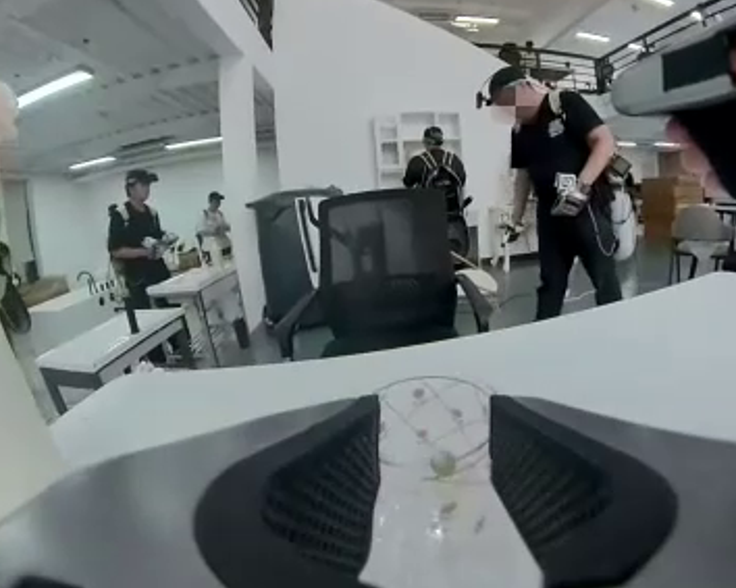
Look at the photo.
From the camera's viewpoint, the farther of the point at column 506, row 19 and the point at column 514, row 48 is the point at column 506, row 19.
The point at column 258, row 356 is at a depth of 2.63 metres.
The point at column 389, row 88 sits 3.22 metres from the camera.
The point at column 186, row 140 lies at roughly 5.00 metres from the camera.
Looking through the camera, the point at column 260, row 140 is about 5.41 metres away.
